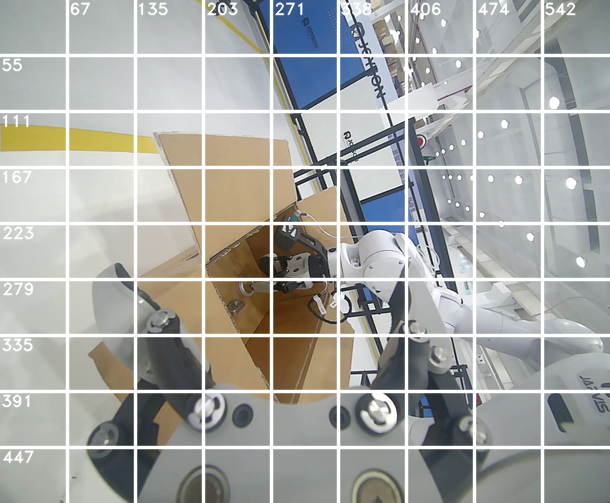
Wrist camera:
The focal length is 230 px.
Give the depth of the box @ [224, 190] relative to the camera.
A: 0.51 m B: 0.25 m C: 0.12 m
B: 0.25 m

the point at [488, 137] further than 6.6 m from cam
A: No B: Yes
A: No

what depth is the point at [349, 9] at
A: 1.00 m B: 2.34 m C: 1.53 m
B: 2.34 m

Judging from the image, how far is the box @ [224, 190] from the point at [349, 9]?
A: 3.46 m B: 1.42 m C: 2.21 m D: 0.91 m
A: 3.46 m

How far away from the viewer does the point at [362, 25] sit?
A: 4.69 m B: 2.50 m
B: 2.50 m

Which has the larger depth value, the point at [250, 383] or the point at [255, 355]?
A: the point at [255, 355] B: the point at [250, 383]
A: the point at [255, 355]

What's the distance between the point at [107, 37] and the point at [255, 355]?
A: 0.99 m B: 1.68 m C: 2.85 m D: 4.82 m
B: 1.68 m

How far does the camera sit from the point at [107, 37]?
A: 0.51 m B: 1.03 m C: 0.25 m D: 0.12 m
B: 1.03 m

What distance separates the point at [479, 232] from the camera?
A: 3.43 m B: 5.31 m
B: 5.31 m

